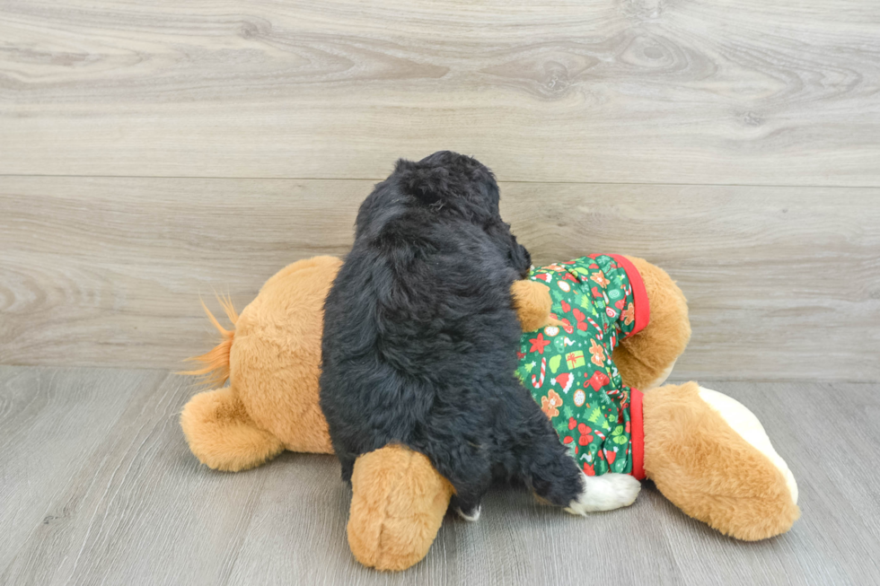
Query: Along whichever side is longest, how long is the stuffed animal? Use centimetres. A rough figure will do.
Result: roughly 45 cm
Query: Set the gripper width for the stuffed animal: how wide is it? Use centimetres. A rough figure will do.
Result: roughly 23 cm
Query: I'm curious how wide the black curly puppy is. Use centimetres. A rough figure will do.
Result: roughly 15 cm
